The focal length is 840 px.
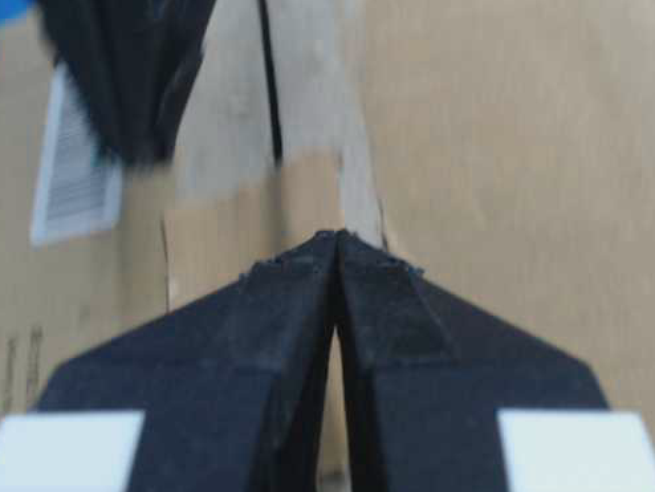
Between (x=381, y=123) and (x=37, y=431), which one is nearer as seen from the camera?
(x=37, y=431)

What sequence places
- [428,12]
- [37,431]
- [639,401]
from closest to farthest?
1. [37,431]
2. [639,401]
3. [428,12]

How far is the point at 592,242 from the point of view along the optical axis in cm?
16.4

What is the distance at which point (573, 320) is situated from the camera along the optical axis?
158 mm

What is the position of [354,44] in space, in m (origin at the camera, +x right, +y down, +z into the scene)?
(0.007, -0.050, 0.209)

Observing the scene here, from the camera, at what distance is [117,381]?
0.232 feet

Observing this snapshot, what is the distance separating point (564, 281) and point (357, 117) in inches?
2.53

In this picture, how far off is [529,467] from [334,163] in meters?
0.14

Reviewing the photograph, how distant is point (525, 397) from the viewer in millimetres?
69

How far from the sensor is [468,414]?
0.221ft

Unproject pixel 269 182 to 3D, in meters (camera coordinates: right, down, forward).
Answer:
(-0.013, -0.015, 0.196)

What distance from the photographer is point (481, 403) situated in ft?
0.22

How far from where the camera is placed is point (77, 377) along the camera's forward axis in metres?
0.07

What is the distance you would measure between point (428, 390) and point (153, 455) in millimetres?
23

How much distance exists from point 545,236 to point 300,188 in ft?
0.18

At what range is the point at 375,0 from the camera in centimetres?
21.4

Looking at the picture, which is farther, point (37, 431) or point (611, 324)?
point (611, 324)

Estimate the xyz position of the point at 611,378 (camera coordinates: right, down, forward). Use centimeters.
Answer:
(5.1, 2.4, 15.0)

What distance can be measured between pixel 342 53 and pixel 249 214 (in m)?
0.05

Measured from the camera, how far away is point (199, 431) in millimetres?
65

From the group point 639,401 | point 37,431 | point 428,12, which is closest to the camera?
point 37,431
